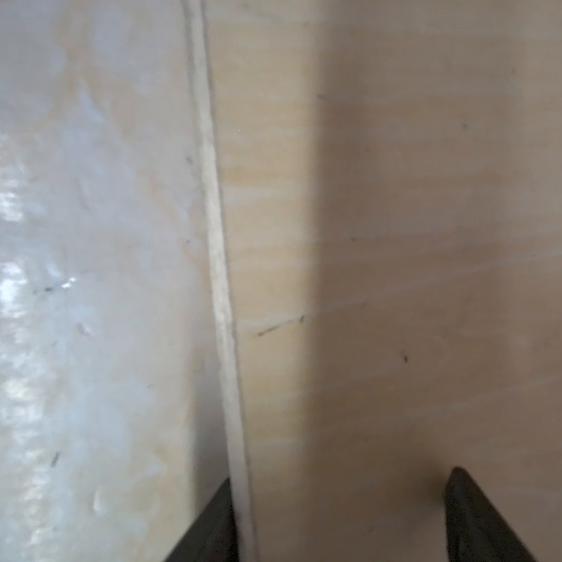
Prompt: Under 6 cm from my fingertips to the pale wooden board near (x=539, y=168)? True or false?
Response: false

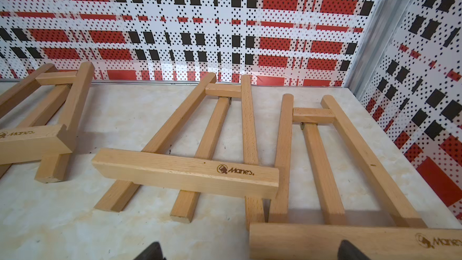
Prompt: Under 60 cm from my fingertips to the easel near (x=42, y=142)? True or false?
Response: true

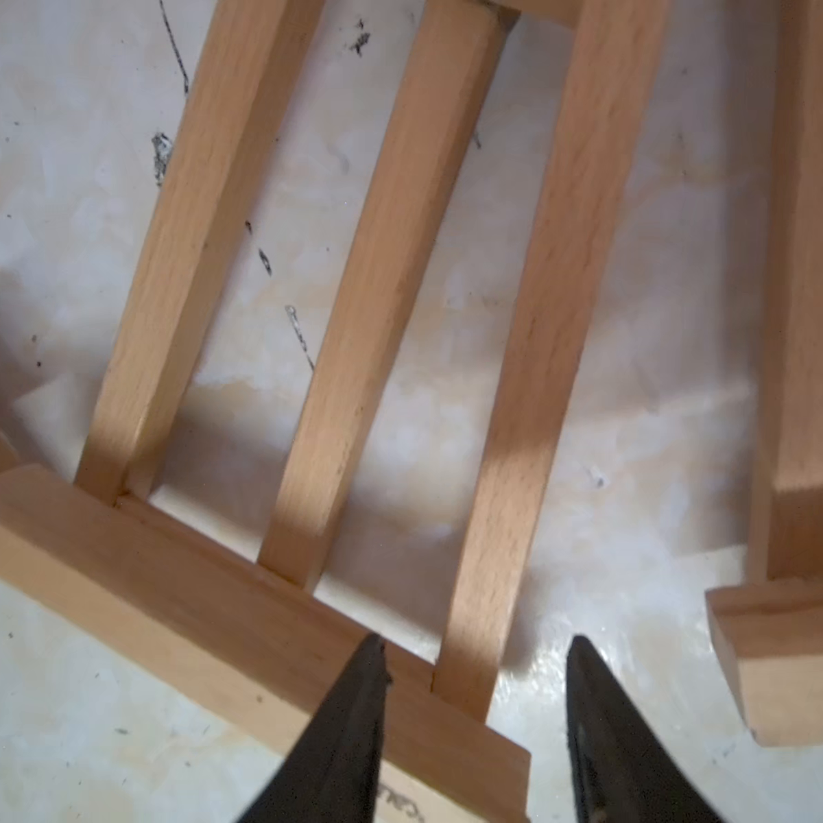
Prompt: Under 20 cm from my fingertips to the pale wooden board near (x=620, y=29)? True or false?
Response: true

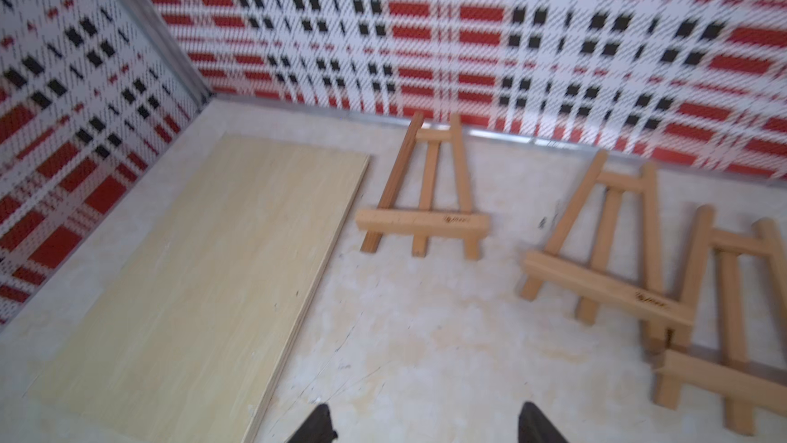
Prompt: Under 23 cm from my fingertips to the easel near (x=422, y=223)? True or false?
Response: false

